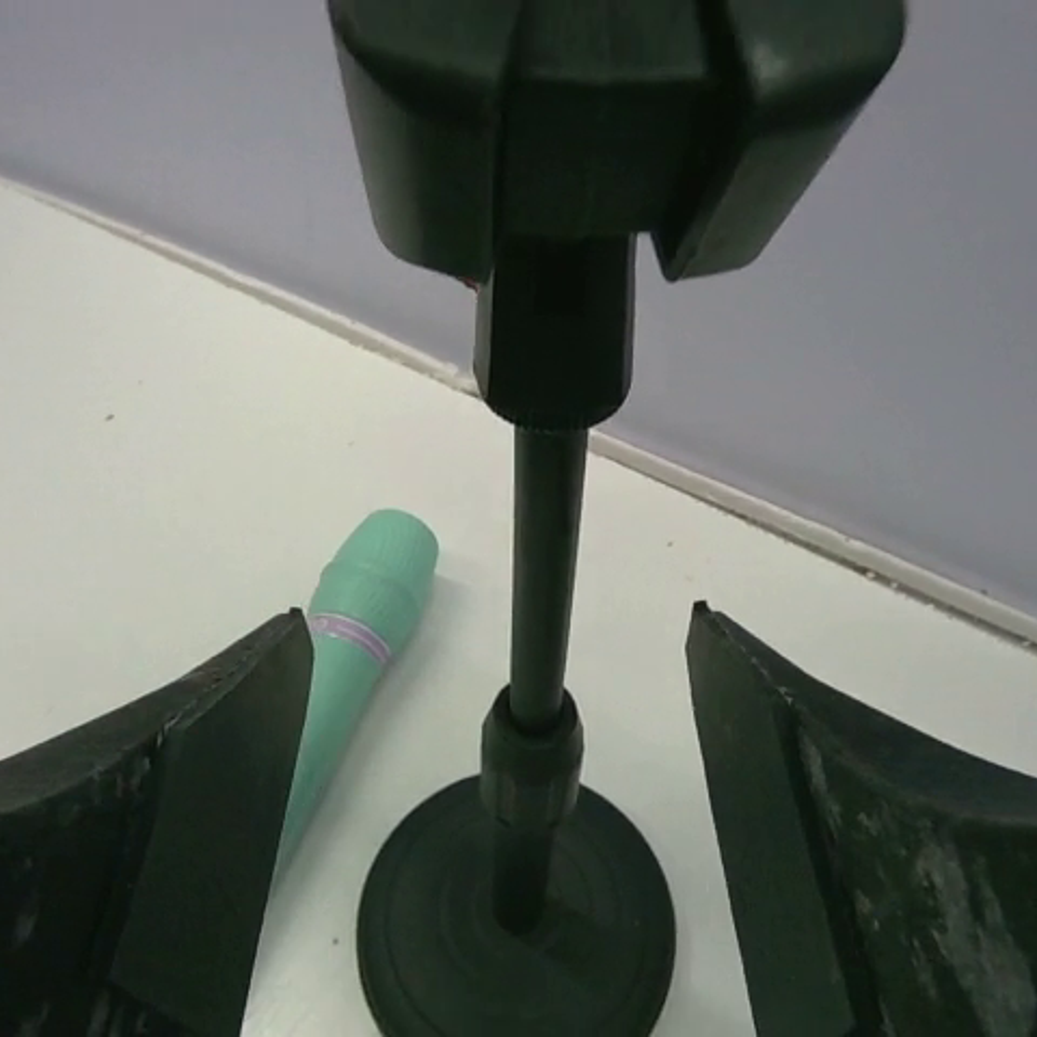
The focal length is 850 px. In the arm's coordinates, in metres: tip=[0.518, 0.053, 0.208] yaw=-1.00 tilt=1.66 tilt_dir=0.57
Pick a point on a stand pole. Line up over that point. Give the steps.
Stand pole: at (543, 560)
Where the gripper would land: (498, 635)
Error right in the image ≈ 0.007 m
Error up in the image ≈ 0.004 m
Image right, in the arm's axes = (cos(yaw), sin(yaw)) = (cos(-1.00), sin(-1.00)) = (0.540, -0.841)
Image up, in the arm's axes = (-sin(yaw), cos(yaw)) = (0.841, 0.540)
Move = error right × image right + error up × image up = 0.007 × (0.540, -0.841) + 0.004 × (0.841, 0.540) = (0.007, -0.004) m
Target = tip + move = (0.518, 0.053) + (0.007, -0.004) = (0.525, 0.049) m
Length of the move = √(0.007² + (-0.004)²) = 0.008 m
Already lined up (within 0.02 m)? 0.008 < 0.02, so yes
